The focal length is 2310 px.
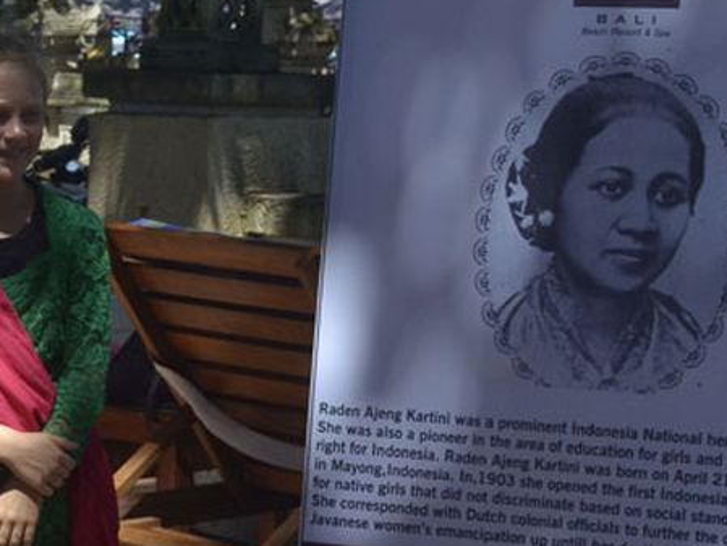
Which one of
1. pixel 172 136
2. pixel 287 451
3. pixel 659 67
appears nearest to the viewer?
pixel 659 67

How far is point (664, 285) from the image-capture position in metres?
3.50

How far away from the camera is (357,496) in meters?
3.63

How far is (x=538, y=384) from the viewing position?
3.54 m

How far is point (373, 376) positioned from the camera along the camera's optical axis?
3.62 meters

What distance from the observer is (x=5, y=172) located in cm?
377

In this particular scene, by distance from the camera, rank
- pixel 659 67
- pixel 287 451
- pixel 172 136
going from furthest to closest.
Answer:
pixel 172 136, pixel 287 451, pixel 659 67

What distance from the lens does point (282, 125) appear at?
7713 mm

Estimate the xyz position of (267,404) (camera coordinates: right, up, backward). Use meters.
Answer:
(-0.24, -0.33, -5.73)

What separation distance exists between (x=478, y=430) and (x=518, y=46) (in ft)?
1.96

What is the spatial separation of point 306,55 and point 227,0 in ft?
53.2

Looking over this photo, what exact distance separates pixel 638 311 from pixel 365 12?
641 mm

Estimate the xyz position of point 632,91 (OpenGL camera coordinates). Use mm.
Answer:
(408, 276, -3521)

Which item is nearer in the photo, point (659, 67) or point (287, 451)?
point (659, 67)

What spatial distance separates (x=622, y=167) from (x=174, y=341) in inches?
97.0

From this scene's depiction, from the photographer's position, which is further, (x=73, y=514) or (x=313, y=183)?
(x=313, y=183)

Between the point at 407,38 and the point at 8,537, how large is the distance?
3.34 ft

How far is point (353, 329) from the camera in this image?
3639mm

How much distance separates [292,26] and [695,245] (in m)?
21.4

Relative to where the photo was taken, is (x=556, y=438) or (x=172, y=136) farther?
(x=172, y=136)

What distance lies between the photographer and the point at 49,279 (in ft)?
12.3

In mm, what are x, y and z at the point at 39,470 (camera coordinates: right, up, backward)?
(-514, -314, -3649)

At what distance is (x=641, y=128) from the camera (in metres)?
3.50
